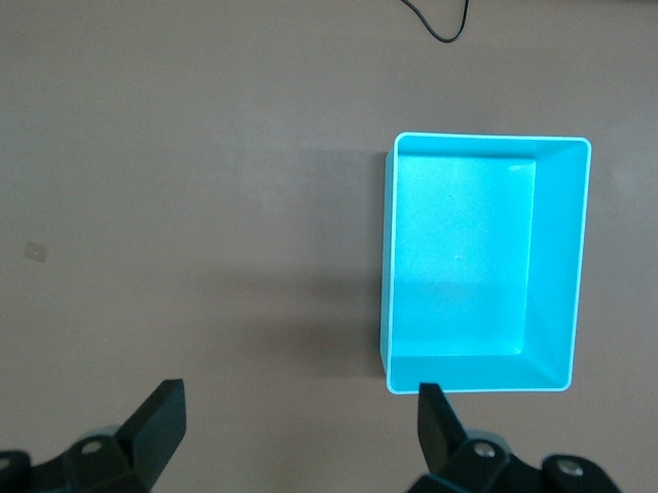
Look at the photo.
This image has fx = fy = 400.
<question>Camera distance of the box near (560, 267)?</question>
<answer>Looks like 53 centimeters.</answer>
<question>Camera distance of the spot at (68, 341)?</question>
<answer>Looks like 57 centimeters.</answer>
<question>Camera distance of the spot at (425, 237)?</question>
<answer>Looks like 58 centimeters.</answer>
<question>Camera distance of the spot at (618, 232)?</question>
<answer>Looks like 60 centimeters.</answer>
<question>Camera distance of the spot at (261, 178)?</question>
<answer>Looks like 56 centimeters.</answer>
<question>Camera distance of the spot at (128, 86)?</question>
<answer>Looks like 54 centimeters.</answer>
